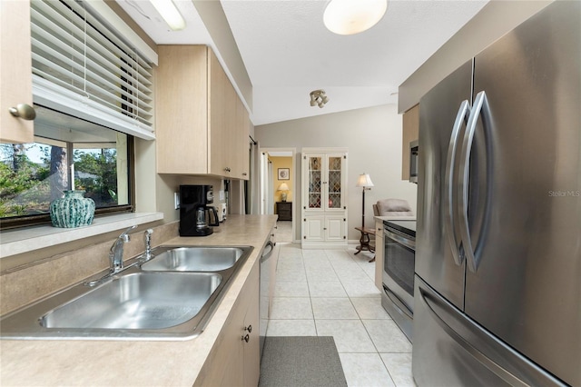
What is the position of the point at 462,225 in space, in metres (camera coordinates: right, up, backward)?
(0.68, -0.13, -0.87)

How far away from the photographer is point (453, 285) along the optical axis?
100 cm

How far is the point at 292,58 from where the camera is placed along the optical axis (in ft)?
6.67

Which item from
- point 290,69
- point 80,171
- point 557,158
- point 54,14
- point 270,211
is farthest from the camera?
point 270,211

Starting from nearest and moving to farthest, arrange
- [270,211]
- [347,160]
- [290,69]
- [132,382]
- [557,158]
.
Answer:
[132,382], [557,158], [290,69], [347,160], [270,211]

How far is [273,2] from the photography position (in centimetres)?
140

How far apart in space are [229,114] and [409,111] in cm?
190

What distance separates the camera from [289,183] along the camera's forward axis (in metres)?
8.26

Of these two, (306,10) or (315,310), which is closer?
(306,10)

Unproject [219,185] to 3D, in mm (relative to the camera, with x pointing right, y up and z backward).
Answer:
(-837, 91, -2584)

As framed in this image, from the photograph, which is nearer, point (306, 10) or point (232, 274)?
point (232, 274)

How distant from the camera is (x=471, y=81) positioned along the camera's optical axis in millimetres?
903

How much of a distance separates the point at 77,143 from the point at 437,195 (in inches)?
68.6

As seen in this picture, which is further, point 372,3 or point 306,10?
point 306,10

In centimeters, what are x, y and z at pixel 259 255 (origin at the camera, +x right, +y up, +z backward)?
(-18, -36, -127)

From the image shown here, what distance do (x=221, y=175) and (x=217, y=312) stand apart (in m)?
1.29

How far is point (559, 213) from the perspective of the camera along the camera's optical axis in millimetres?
610

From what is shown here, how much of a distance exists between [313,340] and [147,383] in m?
1.67

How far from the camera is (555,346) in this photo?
62 centimetres

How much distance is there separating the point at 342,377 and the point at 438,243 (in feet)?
3.58

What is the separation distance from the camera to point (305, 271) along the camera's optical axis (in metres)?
3.33

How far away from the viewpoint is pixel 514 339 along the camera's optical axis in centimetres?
73

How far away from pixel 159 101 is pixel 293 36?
3.71ft
